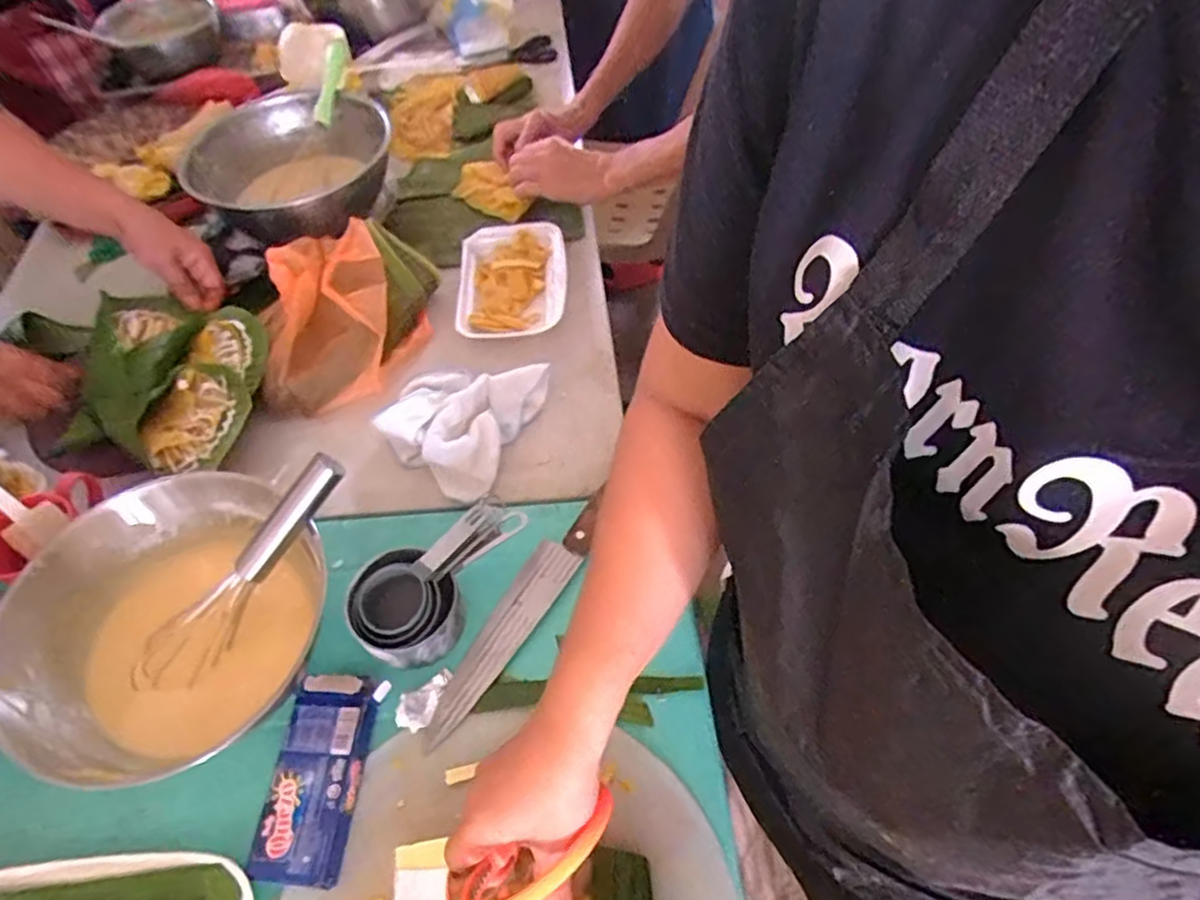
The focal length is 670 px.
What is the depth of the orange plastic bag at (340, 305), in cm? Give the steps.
Edge pixels: (353, 218), (353, 402)
Real span ≈ 19.3 cm
Span in pixels = 402 − 218 = 184 px
Depth = focal length × real span / span in pixels = 670 × 19.3 / 184 = 70.3 cm
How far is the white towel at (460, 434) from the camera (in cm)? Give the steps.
Edge pixels: (375, 415), (538, 415)
Real span ≈ 15.5 cm
Span in pixels = 538 − 375 = 163 px
Depth = focal length × real span / span in pixels = 670 × 15.5 / 163 = 63.7 cm
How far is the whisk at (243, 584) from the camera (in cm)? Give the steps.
Edge pixels: (344, 470), (145, 689)
Real span ≈ 22.9 cm
Span in pixels = √((344 − 145)² + (689 − 470)²) = 296 px
Depth = focal length × real span / span in pixels = 670 × 22.9 / 296 = 51.8 cm
